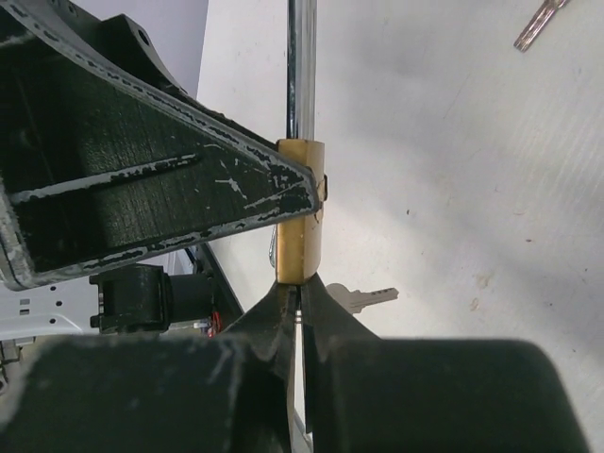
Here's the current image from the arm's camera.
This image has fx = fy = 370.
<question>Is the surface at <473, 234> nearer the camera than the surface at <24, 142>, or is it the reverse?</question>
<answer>the surface at <24, 142></answer>
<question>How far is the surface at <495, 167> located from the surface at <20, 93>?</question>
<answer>18 cm</answer>
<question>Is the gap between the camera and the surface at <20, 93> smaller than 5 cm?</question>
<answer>no</answer>
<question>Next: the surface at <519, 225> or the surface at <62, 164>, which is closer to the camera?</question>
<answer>the surface at <62, 164></answer>
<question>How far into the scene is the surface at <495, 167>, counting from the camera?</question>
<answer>16 cm</answer>
